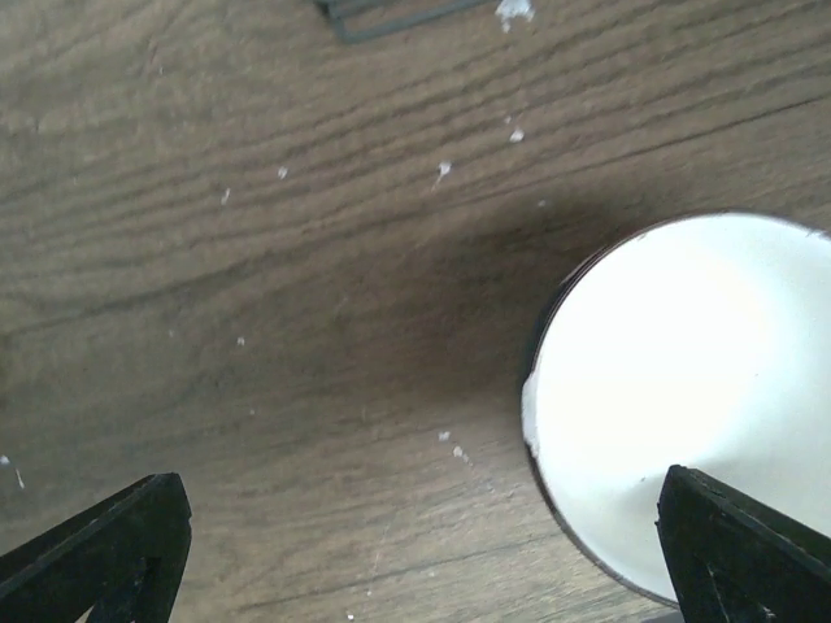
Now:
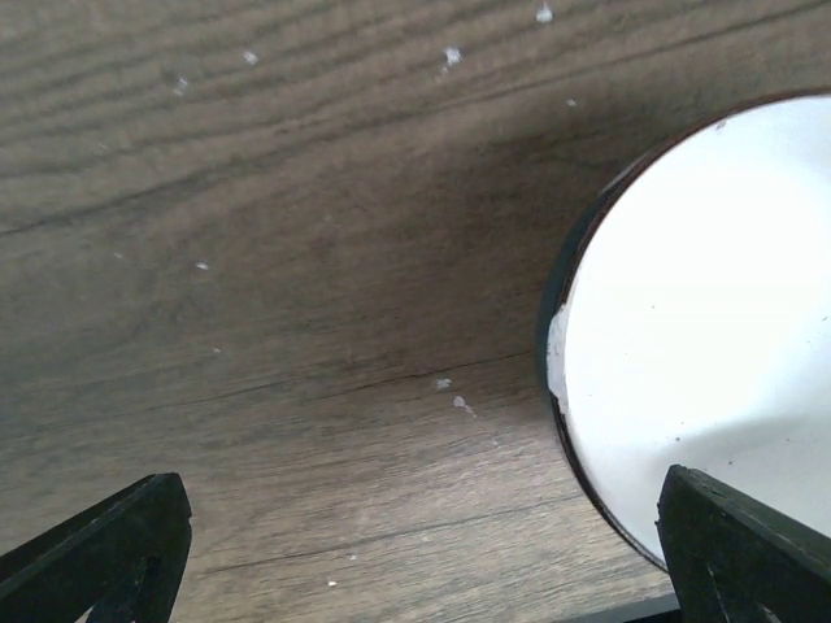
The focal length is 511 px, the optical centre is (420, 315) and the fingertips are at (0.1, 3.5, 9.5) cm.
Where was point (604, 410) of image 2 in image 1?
[577, 455]
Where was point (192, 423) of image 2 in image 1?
[230, 476]
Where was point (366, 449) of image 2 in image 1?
[379, 495]
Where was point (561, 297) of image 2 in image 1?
[530, 365]
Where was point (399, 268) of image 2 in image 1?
[405, 339]
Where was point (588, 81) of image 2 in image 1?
[554, 186]
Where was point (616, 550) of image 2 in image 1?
[598, 581]
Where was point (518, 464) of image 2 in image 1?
[510, 505]
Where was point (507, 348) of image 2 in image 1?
[497, 405]
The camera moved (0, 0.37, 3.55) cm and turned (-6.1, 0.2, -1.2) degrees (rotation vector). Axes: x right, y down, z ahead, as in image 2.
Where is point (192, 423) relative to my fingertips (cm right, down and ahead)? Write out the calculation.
In image 1: (230, 476)
Lens distortion: small
Without the rotation = (230, 476) rotated by (6.1, -0.2, 1.2) degrees = (230, 414)
Disparity in x = 230 - 192 = 38 px
Pixels from centre = 230 - 420 = -190 px
Depth = (focal length * move right - pixels from centre * move ahead) / disparity = (511 * 0 - (-190) * 3.55) / 38 = (0 - (-674.5)) / 38 = 674.5 / 38 = 17.8 cm
Right of the camera = (x - centre x) * depth / focal length = (192 - 420) * 17.8 / 511 = -7.9 cm
Down from the camera = (y - centre y) * depth / focal length = (423 - 315) * 17.8 / 511 = 3.8 cm
From the fingertips = (right, down, depth) - fingertips = (-7.9, 3.8, 17.8) - (0.1, 3.5, 9.5) = (-8.0, 0.3, 8.3) cm
Between the fingers? no
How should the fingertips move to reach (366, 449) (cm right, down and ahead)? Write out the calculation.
In image 1: (379, 495)
Lens distortion: small
Without the rotation = (379, 495) rotated by (6.1, -0.2, 1.2) degrees = (375, 435)
Disparity in y = 435 - 449 = -14 px
Pixels from centre = 435 - 315 = 120 px
Depth = (focal length * move down - pixels from centre * move ahead) / disparity = (511 * 0.37 - 120 * 3.55) / (-14) = (189.07 - 426) / (-14) = -236.93 / (-14) = 16.9 cm
Right of the camera = (x - centre x) * depth / focal length = (366 - 420) * 16.9 / 511 = -1.8 cm
Down from the camera = (y - centre y) * depth / focal length = (449 - 315) * 16.9 / 511 = 4.4 cm
From the fingertips = (right, down, depth) - fingertips = (-1.8, 4.4, 16.9) - (0.1, 3.5, 9.5) = (-1.9, 0.9, 7.4) cm
Between the fingers? no
